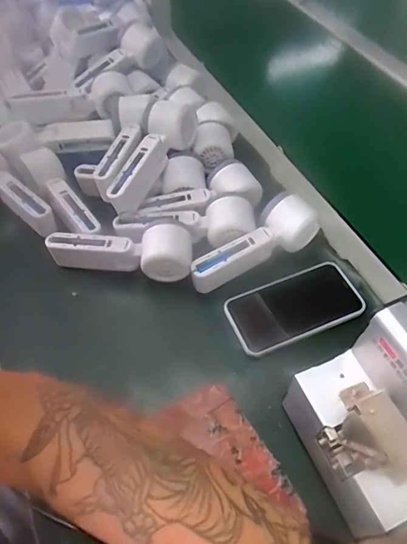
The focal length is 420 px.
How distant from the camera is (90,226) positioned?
1.584 feet

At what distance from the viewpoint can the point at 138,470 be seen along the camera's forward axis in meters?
0.25

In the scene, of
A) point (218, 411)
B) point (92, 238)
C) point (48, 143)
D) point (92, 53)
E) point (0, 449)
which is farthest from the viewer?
point (92, 53)

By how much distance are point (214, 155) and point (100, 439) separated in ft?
1.26

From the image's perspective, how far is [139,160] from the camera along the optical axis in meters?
0.47

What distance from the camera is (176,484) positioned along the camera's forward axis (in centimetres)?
25.0

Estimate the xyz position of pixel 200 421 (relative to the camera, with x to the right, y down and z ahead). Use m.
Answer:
(-0.002, 0.129, 0.361)

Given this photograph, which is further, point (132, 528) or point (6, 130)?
point (6, 130)

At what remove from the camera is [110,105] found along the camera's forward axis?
53.0cm

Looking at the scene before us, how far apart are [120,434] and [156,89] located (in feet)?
1.60

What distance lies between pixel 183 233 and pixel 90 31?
33.3cm

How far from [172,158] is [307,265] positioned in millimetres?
207

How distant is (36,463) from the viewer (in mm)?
251

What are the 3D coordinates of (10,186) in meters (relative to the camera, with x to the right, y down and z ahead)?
(-0.226, -0.100, 0.489)

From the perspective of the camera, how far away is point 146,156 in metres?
0.48

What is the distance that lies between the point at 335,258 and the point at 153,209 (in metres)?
0.22

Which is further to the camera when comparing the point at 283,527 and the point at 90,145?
the point at 90,145

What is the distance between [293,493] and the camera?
328mm

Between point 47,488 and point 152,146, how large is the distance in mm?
362

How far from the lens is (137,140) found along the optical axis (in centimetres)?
49.3

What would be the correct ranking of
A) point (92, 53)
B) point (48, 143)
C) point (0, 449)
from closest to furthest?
point (0, 449) → point (48, 143) → point (92, 53)

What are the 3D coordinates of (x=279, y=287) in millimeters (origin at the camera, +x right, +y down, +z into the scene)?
(87, 18, 479)

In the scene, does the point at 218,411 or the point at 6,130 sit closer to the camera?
the point at 218,411
